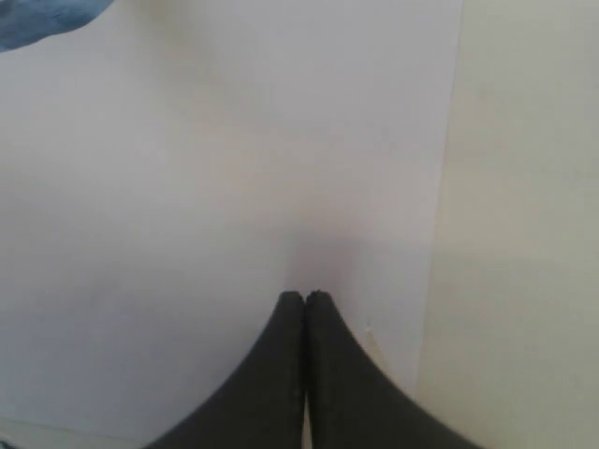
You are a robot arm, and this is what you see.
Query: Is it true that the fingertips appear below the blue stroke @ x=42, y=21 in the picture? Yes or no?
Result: Yes.
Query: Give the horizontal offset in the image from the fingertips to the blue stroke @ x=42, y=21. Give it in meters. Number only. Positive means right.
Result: -0.086
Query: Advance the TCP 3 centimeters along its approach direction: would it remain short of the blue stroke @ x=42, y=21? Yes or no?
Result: Yes.
